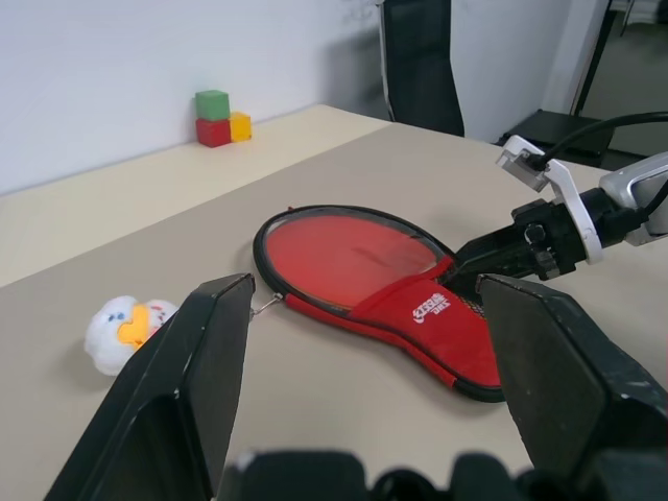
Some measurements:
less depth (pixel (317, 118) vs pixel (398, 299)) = Pixel (398, 299)
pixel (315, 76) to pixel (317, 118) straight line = 113 millimeters
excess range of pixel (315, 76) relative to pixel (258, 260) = 505 millimeters
